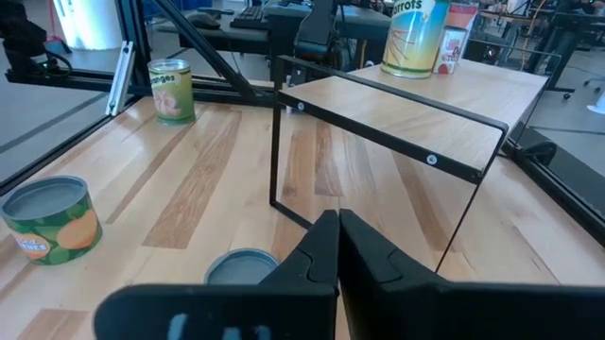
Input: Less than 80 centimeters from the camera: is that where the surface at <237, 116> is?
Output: yes
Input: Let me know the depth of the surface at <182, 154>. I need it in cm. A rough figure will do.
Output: 47 centimeters or so.
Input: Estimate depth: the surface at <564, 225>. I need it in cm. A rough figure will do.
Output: I'd estimate 40 centimeters.
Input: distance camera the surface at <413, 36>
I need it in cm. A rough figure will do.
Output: It's roughly 37 centimeters from the lens.
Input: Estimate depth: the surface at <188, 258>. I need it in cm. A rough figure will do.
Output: Depth: 31 centimeters.
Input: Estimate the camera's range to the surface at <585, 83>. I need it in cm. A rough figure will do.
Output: About 392 centimeters from the camera.
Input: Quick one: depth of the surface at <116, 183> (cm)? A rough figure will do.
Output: It's 40 centimeters away.
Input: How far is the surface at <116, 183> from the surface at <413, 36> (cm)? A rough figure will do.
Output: The distance is about 42 centimeters.
